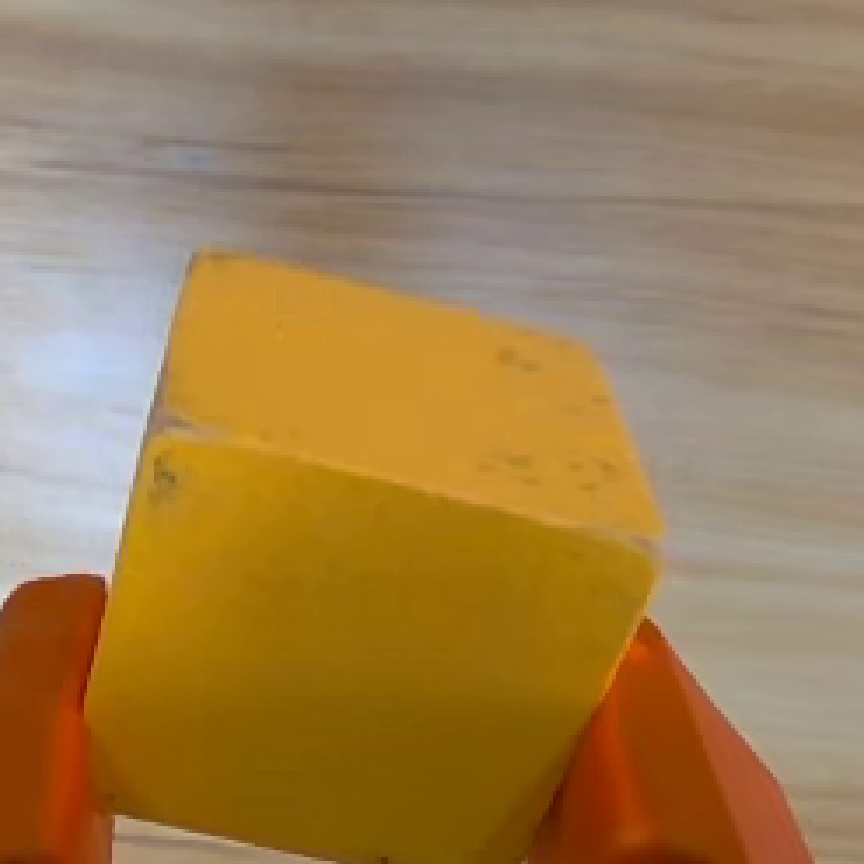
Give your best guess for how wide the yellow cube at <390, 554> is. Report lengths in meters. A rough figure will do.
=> About 0.04 meters.
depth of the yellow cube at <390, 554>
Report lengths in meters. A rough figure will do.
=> About 0.11 meters.
